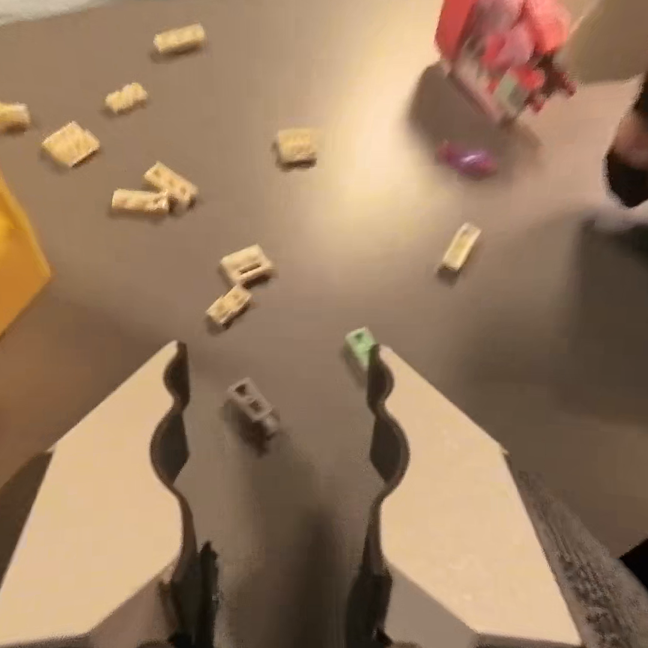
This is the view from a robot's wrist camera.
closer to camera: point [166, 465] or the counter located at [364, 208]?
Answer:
Point [166, 465].
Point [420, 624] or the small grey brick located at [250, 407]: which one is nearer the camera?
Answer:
Point [420, 624].
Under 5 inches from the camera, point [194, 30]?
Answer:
Nope.
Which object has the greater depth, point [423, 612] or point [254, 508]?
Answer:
Point [254, 508].
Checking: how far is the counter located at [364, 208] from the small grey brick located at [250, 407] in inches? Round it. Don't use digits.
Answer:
Four inches.
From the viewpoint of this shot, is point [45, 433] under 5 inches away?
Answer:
Nope.
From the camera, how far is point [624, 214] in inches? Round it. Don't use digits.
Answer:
Ten inches.
